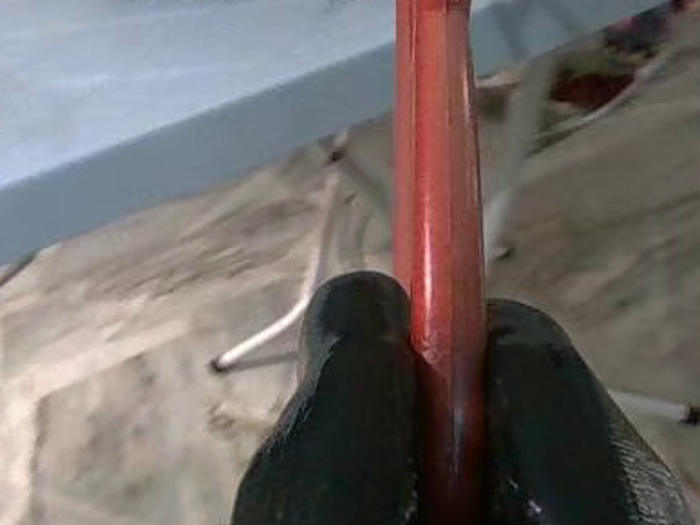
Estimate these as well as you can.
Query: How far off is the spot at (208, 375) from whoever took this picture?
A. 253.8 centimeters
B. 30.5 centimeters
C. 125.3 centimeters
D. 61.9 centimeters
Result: C
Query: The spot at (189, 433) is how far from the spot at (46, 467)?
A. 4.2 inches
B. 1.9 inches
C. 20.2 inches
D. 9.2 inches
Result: D
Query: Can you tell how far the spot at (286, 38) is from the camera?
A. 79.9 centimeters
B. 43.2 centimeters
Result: B
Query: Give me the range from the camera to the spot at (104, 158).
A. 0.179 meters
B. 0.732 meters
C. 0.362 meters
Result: C
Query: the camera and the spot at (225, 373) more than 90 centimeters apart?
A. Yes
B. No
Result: A
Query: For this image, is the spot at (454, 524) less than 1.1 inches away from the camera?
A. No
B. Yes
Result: A
